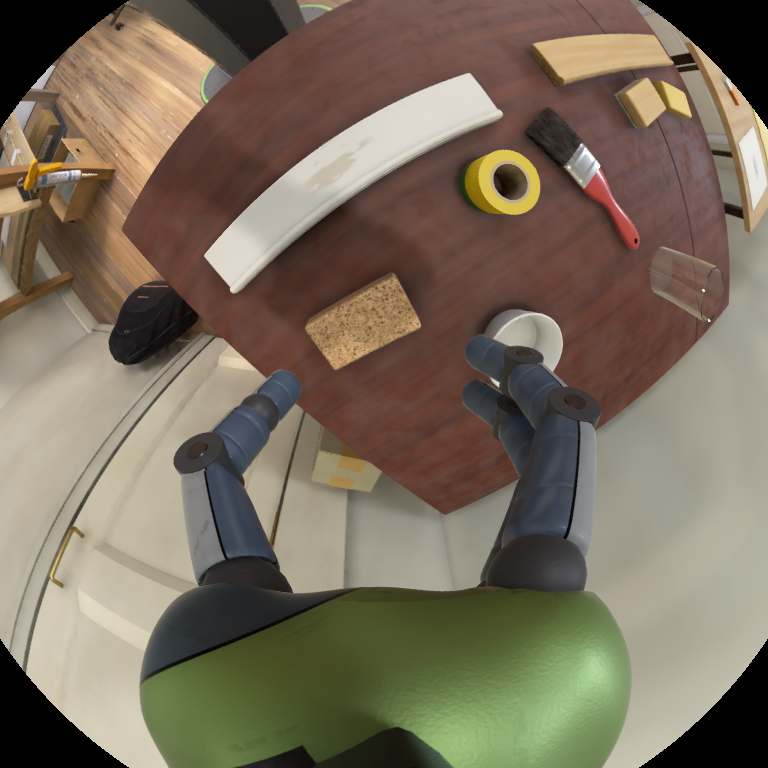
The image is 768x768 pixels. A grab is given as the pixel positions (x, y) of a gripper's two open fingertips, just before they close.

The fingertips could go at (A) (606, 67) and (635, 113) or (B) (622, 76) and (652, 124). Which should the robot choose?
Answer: B

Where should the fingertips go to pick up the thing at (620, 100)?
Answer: [[609, 86], [639, 136]]

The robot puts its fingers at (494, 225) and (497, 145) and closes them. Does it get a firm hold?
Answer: Yes

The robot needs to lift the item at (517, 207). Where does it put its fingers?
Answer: [[483, 146], [507, 223]]

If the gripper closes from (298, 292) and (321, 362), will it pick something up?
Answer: No

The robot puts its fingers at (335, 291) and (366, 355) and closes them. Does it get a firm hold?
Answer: Yes

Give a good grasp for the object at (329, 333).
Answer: [[335, 289], [375, 352]]

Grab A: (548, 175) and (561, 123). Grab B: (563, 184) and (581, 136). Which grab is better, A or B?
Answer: B

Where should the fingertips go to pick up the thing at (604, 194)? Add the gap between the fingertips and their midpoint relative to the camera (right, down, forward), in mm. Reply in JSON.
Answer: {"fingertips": [[568, 194], [598, 156]], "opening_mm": 83, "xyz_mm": [238, -248, 200]}

